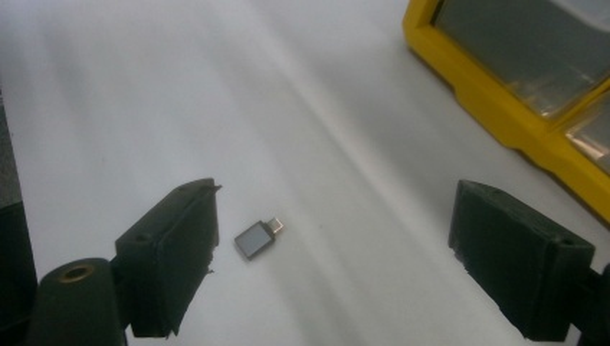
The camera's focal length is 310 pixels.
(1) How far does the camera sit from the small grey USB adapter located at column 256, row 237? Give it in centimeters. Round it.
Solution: 17 centimeters
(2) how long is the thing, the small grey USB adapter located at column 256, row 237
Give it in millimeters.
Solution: 26 millimeters
